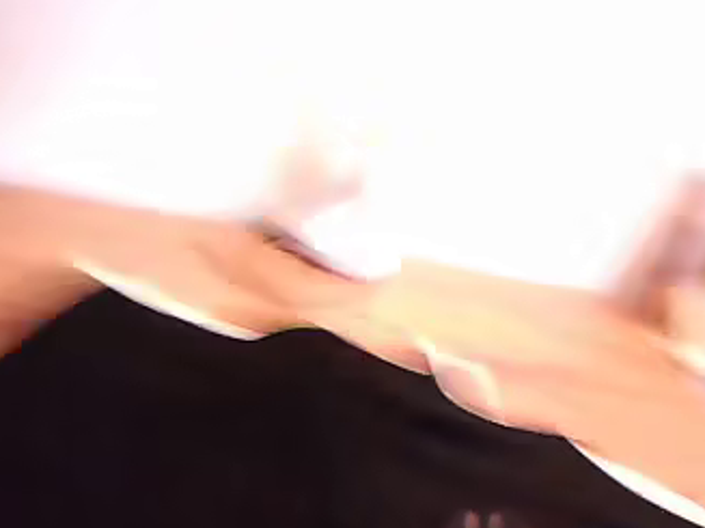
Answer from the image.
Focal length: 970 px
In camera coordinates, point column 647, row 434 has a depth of 29.9 inches.
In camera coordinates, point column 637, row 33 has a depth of 36.4 inches.
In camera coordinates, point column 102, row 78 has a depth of 31.6 inches.
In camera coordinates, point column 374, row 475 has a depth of 21.5 inches.
